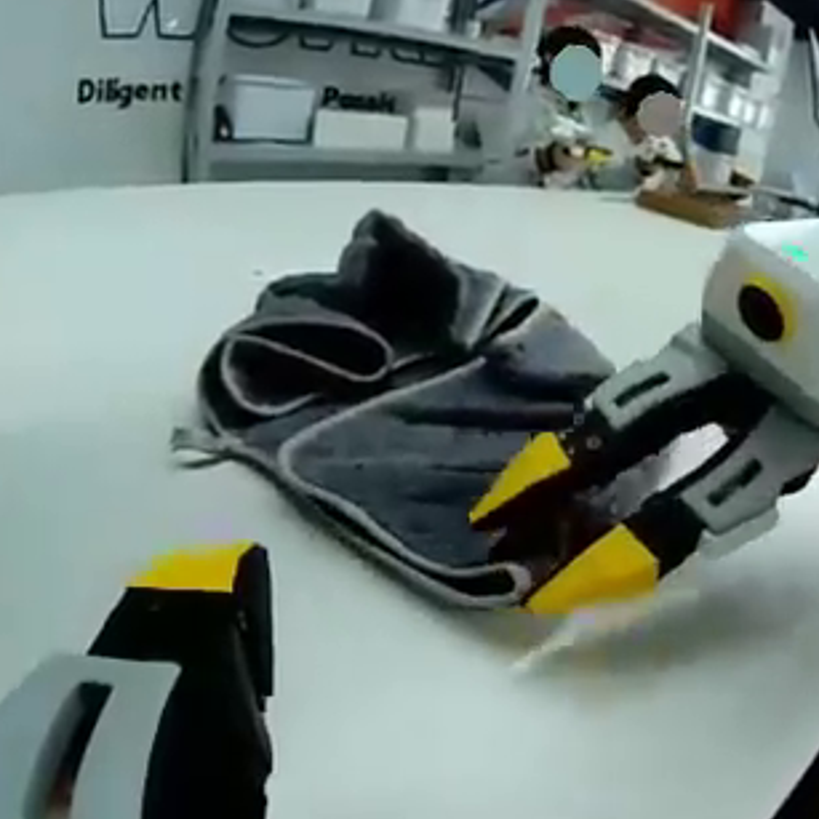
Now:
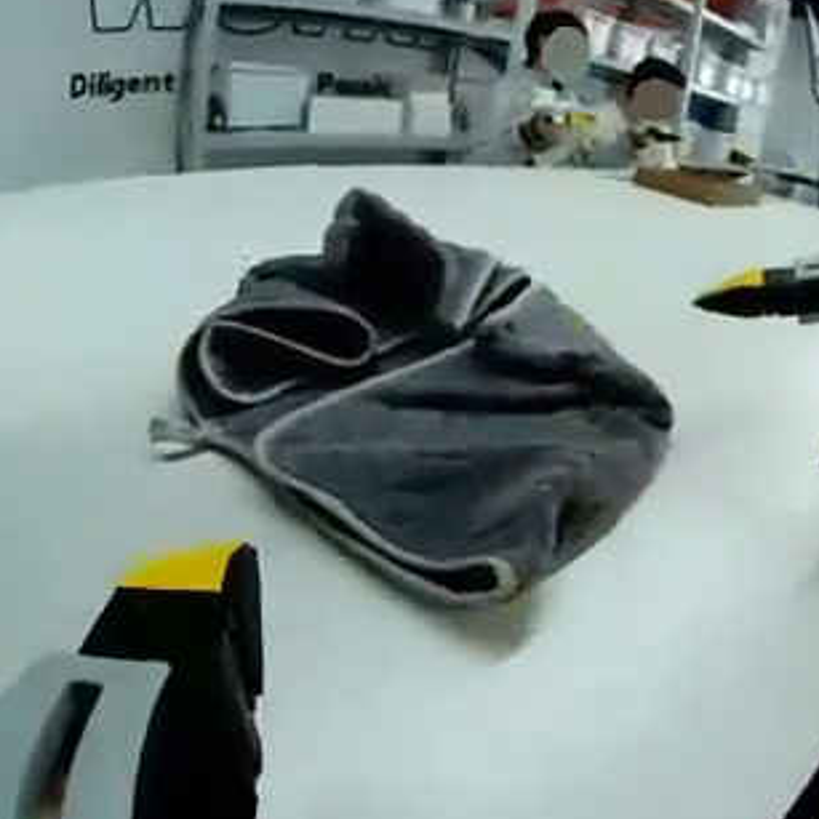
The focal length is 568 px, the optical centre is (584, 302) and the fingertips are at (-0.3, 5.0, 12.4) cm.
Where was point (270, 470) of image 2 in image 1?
[294, 481]
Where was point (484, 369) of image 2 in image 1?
[495, 387]
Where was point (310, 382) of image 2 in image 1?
[329, 396]
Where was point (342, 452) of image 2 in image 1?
[364, 464]
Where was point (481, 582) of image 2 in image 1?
[498, 587]
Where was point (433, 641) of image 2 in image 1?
[447, 643]
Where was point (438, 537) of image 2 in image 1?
[456, 546]
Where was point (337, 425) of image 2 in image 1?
[357, 439]
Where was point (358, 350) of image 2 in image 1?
[375, 366]
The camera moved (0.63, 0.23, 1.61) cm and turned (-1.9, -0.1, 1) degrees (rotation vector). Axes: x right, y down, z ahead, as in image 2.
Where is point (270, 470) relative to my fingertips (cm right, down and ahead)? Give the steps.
Same point in image 1: (294, 481)
Lens distortion: too large to triangulate
Depth ≈ 21.6 cm
Right of the camera ≈ -13.9 cm
Down from the camera ≈ 7.5 cm
From the fingertips = (right, down, depth) − fingertips = (-13.9, 7.5, 21.6) − (-0.3, 5.0, 12.4) = (-13.6, 2.5, 9.2) cm
Between the fingers? no
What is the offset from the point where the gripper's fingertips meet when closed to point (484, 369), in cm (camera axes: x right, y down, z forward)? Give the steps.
Same point in image 1: (495, 387)
Lens distortion: small
With the camera's turn undone = (495, 387) rotated by (1.9, 0.1, -1) degrees = (498, 369)
Parallax in x = 498 − 484 = 14 px
Pixels from centre = 498 − 584 = -86 px
Depth = (focal length × move right − pixels from centre × move ahead) ÷ parallax = (568 × 0.63 − (-86) × 1.61) ÷ 14 = (357.84 − (-138.46)) ÷ 14 = 496.3 ÷ 14 = 35.5 cm
Right of the camera ≈ -6.4 cm
Down from the camera ≈ 4.2 cm
From the fingertips = (right, down, depth) − fingertips = (-6.4, 4.2, 35.5) − (-0.3, 5.0, 12.4) = (-6.1, -0.8, 23.1) cm
Between the fingers? no
